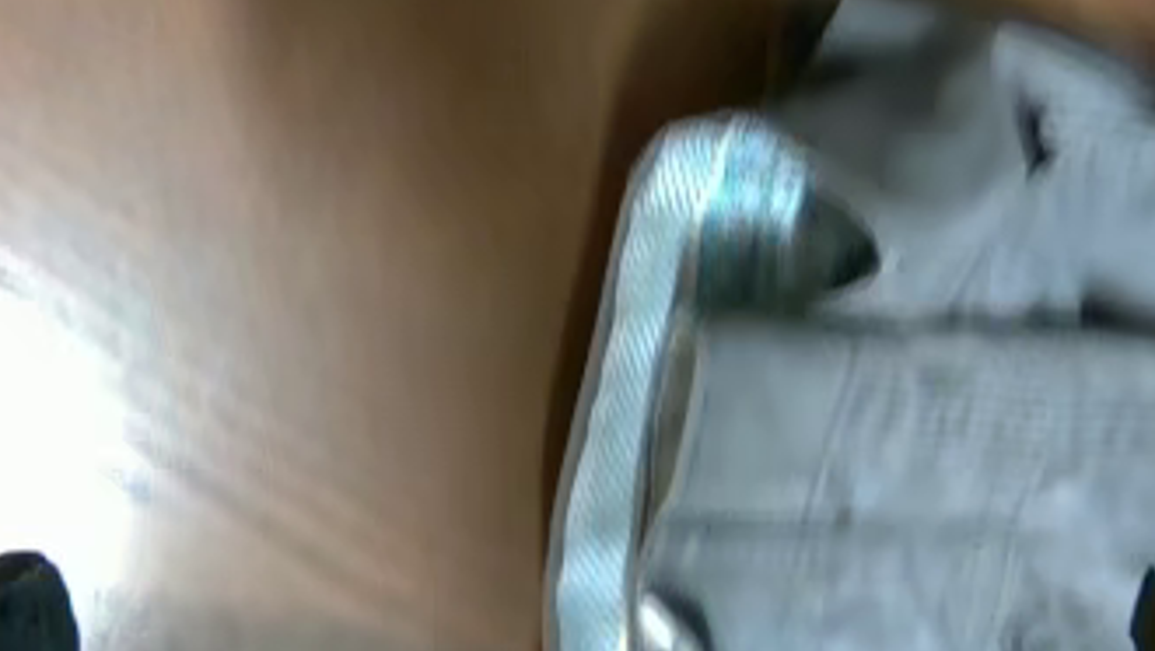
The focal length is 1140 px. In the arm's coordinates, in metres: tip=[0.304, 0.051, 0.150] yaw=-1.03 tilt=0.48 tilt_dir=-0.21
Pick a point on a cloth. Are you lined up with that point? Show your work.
Cloth: pixel (1037, 432)
Going straight down, the gripper lands at: (354, 276)
Offset right in the image ≈ 0.156 m
Offset up in the image ≈ -0.039 m
Image right, in the arm's axes = (cos(yaw), sin(yaw)) = (cos(-1.03), sin(-1.03)) = (0.515, -0.857)
Image up, in the arm's axes = (-sin(yaw), cos(yaw)) = (0.857, 0.515)
Move = offset right × image right + offset up × image up = 0.156 × (0.515, -0.857) + (-0.039) × (0.857, 0.515) = (0.047, -0.154) m
New position = tip + move = (0.304, 0.051) + (0.047, -0.154) = (0.351, -0.103) m
Distance to move = √(0.047² + (-0.154)²) = 0.161 m
Lined up (within 0.02 m)? 0.161 ≥ 0.02, so no
